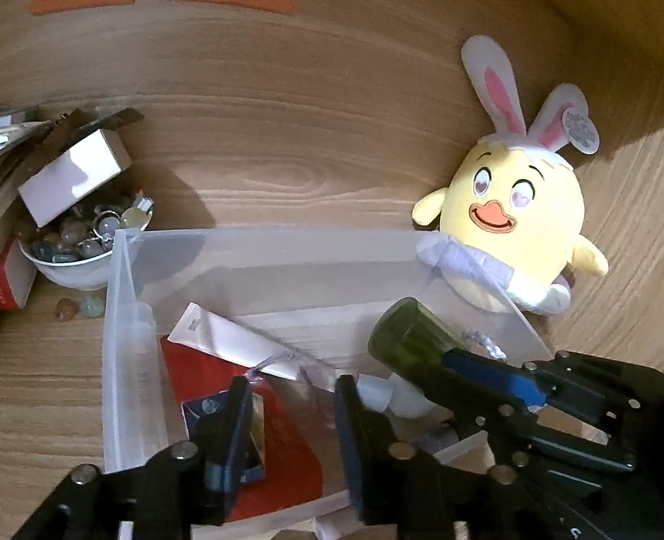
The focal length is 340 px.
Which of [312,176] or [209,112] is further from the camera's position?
[312,176]

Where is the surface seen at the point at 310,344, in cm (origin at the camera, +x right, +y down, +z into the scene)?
(-1.5, 5.4, 24.4)

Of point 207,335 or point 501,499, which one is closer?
point 501,499

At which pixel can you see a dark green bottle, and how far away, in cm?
[405,342], 17.9 cm

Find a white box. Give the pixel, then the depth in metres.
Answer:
(72,175), 0.164 metres

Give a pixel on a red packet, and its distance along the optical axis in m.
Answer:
(288, 463), 0.142 m

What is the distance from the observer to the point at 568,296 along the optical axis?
273 millimetres

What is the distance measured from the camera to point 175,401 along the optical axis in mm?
171

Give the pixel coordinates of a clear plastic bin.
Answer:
[271, 252]

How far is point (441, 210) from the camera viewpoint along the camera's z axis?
0.357 metres

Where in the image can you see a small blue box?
(208, 405)

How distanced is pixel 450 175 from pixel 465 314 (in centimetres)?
18.5

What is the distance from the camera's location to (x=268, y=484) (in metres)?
0.130

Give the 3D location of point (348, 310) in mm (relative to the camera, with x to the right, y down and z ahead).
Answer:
(14, 34, 283)

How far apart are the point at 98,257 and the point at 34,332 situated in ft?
0.277

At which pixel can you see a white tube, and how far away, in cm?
[238, 339], 20.3 cm

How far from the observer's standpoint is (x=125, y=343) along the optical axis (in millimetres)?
128

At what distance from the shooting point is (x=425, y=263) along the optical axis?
29.6 cm

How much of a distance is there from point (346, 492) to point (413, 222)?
0.340 meters

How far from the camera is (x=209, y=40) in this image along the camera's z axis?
20.6cm

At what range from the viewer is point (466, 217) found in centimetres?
30.6
